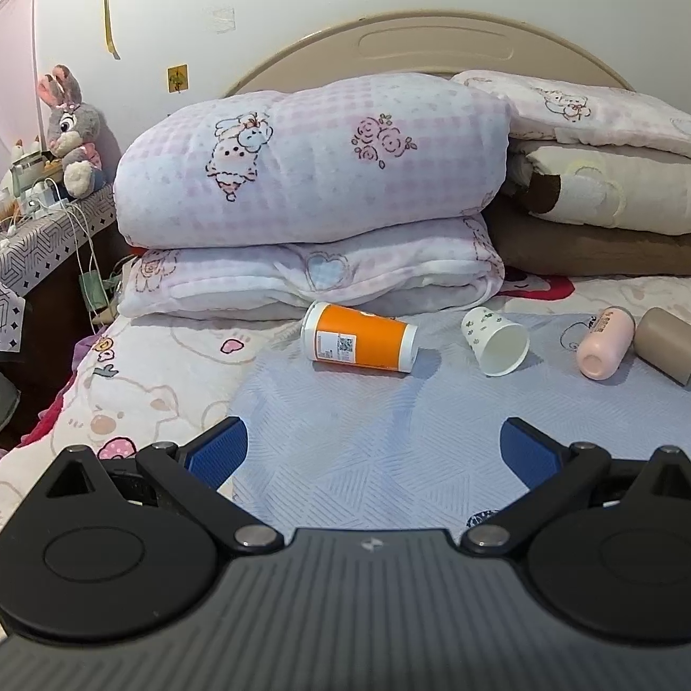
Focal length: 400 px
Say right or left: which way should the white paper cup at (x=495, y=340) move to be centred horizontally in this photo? left
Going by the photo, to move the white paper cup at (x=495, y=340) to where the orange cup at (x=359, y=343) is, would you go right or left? left
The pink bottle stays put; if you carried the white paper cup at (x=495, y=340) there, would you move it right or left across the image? right
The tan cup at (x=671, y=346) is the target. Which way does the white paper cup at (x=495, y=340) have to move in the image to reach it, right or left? right
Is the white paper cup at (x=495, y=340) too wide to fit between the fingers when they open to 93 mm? no
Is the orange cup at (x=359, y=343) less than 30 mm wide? no
